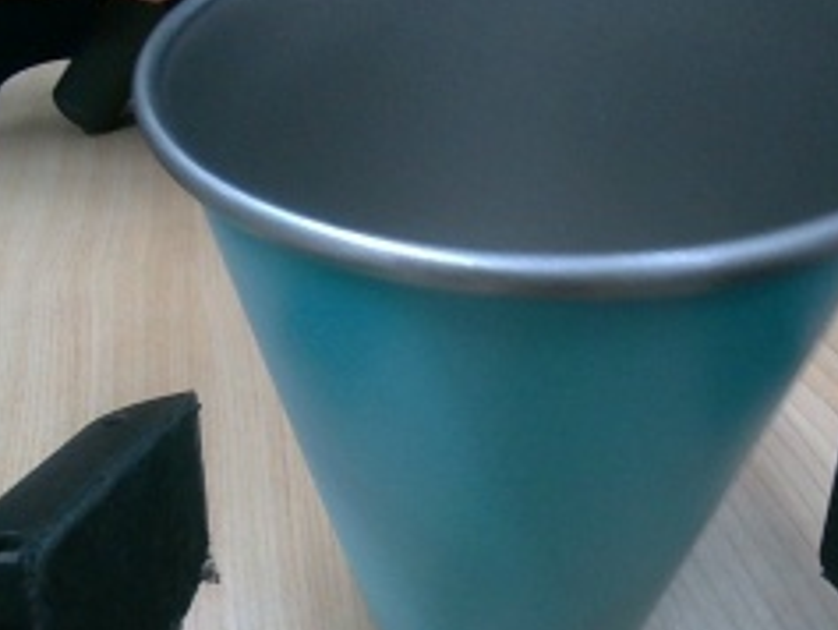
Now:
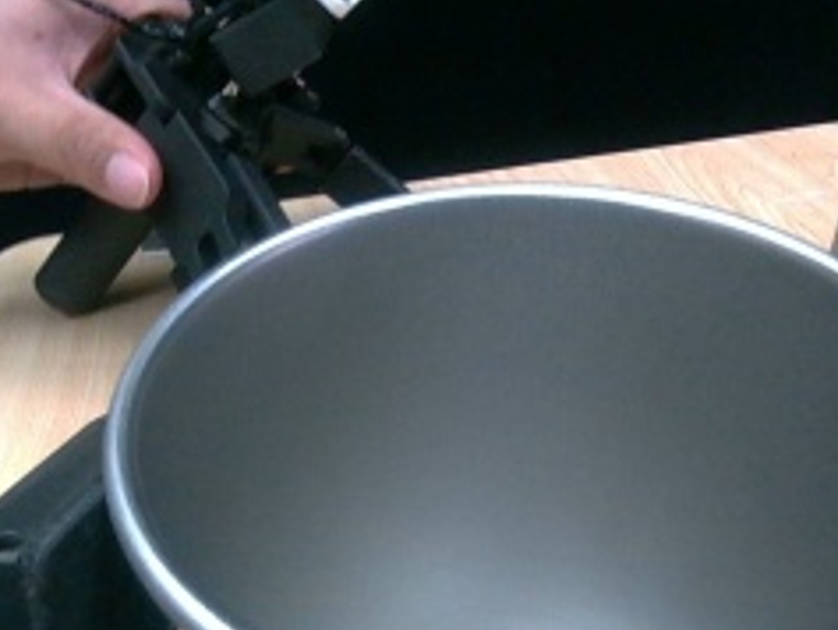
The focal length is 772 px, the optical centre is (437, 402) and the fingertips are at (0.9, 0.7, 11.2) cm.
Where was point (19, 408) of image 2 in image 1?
[48, 215]
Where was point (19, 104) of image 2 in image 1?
out of view
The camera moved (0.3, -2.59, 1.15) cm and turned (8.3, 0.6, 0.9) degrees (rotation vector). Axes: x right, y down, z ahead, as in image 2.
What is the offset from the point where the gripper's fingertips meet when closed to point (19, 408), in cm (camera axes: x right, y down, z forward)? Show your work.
In image 1: (48, 215)
Lens distortion: small
With the camera's turn undone = (48, 215) rotated by (-8.3, -0.6, -0.9) degrees = (45, 336)
Shift in y = 336 - 408 = -72 px
Pixels from centre = 336 - 402 = -66 px
Depth = (focal length × move down - pixels from centre × move ahead) / shift = (772 × (-2.59) - (-66) × 1.15) / (-72) = (-1999.48 - (-75.9)) / (-72) = -1923.58 / (-72) = 26.7 cm
Right of the camera = (x - centre x) × depth / focal length = (19 - 437) × 26.7 / 772 = -14.5 cm
Down from the camera = (y - centre y) × depth / focal length = (408 - 402) × 26.7 / 772 = 0.2 cm
From the fingertips = (right, down, depth) - fingertips = (-14.5, 0.2, 26.7) - (0.9, 0.7, 11.2) = (-15.4, -0.5, 15.5) cm
Between the fingers? no
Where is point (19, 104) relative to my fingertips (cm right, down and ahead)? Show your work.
In image 1: out of view, so can't triangulate
Depth ≈ 22.1 cm
Right of the camera ≈ -12.1 cm
Down from the camera ≈ -8.6 cm
From the fingertips = (right, down, depth) - fingertips = (-12.1, -8.6, 22.1) - (0.9, 0.7, 11.2) = (-13.0, -9.3, 10.9) cm
Between the fingers? no
